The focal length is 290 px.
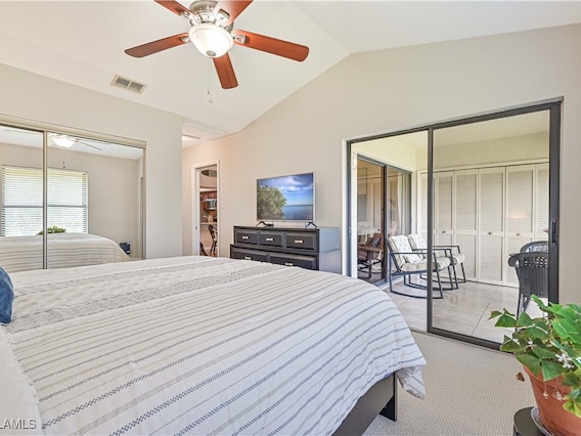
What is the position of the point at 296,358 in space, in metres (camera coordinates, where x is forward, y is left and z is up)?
(0.96, -0.02, -0.47)

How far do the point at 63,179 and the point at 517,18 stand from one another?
4.45 m

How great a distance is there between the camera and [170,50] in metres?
2.95

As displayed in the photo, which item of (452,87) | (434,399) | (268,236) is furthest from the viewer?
(268,236)

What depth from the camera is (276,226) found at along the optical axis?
432 centimetres

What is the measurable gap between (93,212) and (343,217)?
9.68 ft

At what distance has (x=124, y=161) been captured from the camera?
3554 millimetres

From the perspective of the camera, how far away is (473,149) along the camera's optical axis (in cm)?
306

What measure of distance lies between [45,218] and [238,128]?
9.33 feet

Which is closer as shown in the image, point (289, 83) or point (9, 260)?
point (9, 260)

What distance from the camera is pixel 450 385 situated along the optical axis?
2.09 metres

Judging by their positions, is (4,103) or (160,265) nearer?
(160,265)

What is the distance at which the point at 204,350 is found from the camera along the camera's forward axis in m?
0.82

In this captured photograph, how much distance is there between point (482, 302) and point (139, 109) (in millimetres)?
4622

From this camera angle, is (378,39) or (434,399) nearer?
(434,399)

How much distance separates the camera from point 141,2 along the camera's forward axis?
7.84 feet

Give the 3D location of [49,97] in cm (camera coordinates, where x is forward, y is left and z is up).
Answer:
(294, 243, 121)

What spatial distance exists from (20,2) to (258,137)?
2862mm

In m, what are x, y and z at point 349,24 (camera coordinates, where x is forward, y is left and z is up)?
(2.84, -0.58, 1.90)

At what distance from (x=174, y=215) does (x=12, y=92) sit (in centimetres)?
197

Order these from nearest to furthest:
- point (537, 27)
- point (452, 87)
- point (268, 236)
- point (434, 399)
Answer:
point (434, 399), point (537, 27), point (452, 87), point (268, 236)

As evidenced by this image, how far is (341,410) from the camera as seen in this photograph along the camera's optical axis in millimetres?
1127

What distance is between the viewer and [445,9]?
91.4 inches
